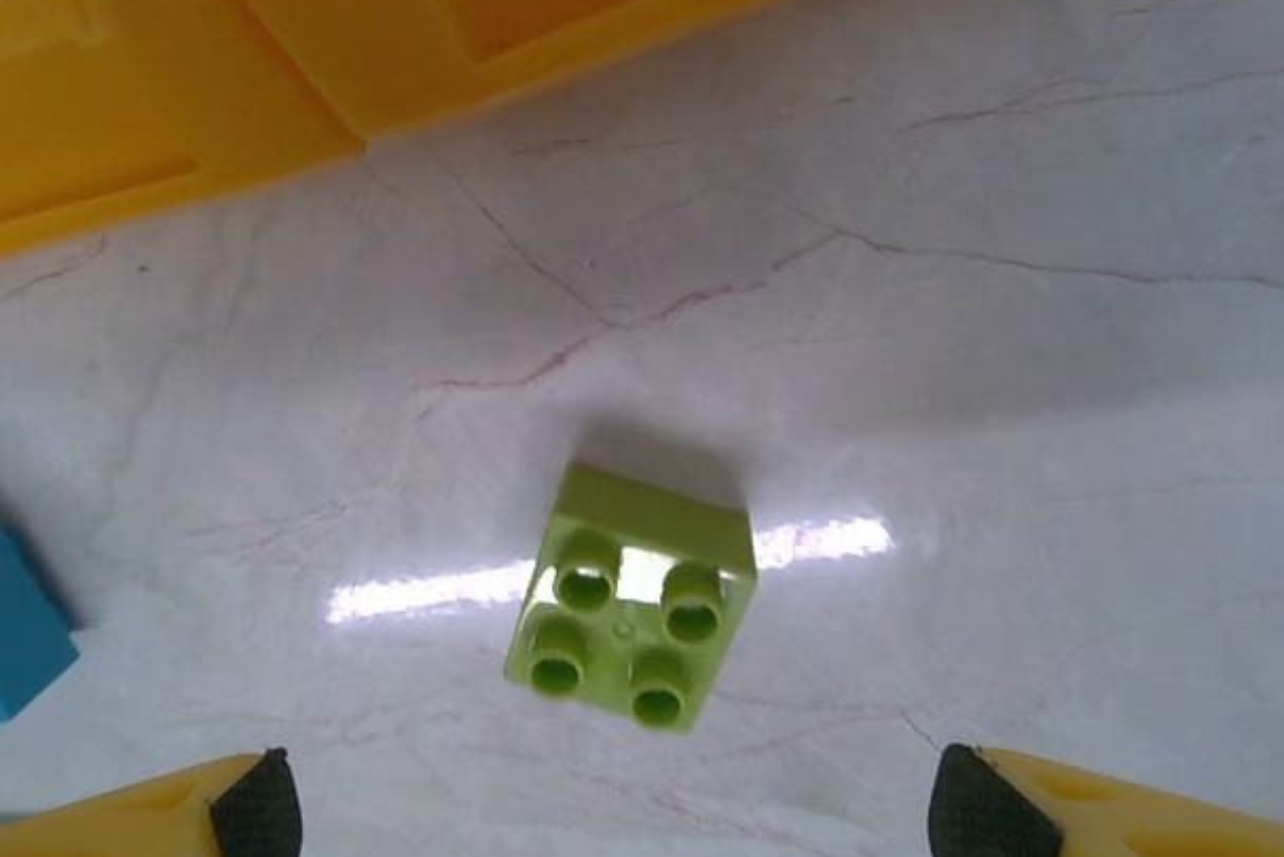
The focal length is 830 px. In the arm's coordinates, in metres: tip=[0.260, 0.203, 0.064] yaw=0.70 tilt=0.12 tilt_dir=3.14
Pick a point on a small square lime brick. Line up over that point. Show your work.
Small square lime brick: at (633, 589)
Going straight down, the gripper lands at: (631, 633)
Offset right in the image ≈ 0.001 m
Offset up in the image ≈ 0.007 m
Image right, in the arm's axes = (cos(yaw), sin(yaw)) = (cos(0.70), sin(0.70)) = (0.765, 0.644)
Image up, in the arm's axes = (-sin(yaw), cos(yaw)) = (-0.644, 0.765)
Move = offset right · image right + offset up · image up = 0.001 · (0.765, 0.644) + 0.007 · (-0.644, 0.765) = (-0.004, 0.006) m
Target = tip + move = (0.260, 0.203) + (-0.004, 0.006) = (0.256, 0.209) m
Length of the move = √((-0.004)² + 0.006²) = 0.007 m
Lined up already (within 0.02 m)? 0.007 < 0.02, so yes
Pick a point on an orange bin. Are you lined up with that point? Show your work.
Orange bin: at (144, 161)
Going straight down, the gripper lands at: (631, 633)
Offset right in the image ≈ -0.048 m
Offset up in the image ≈ 0.067 m
Image right, in the arm's axes = (cos(yaw), sin(yaw)) = (cos(0.70), sin(0.70)) = (0.765, 0.644)
Image up, in the arm's axes = (-sin(yaw), cos(yaw)) = (-0.644, 0.765)
Move = offset right · image right + offset up · image up = -0.048 · (0.765, 0.644) + 0.067 · (-0.644, 0.765) = (-0.080, 0.020) m
Target = tip + move = (0.260, 0.203) + (-0.080, 0.020) = (0.180, 0.223) m
Length of the move = √((-0.080)² + 0.020²) = 0.082 m
Lined up (within 0.02 m)? 0.082 ≥ 0.02, so no
